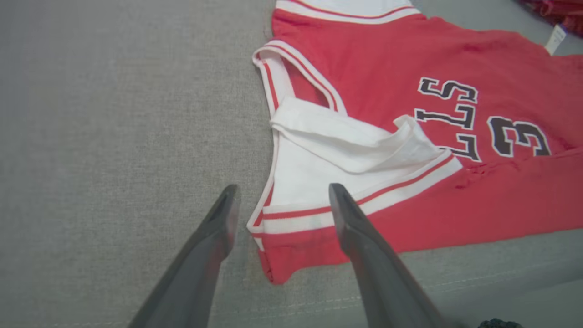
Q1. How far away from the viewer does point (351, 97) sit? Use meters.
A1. Roughly 0.19 meters.

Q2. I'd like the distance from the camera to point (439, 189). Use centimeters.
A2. Roughly 17 centimeters.

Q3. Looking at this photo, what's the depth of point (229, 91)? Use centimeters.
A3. Roughly 17 centimeters.

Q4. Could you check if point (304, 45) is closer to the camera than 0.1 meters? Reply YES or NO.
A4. NO.

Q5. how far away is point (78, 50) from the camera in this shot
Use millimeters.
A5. Roughly 173 millimeters.

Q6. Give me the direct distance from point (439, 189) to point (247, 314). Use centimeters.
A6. Roughly 17 centimeters.

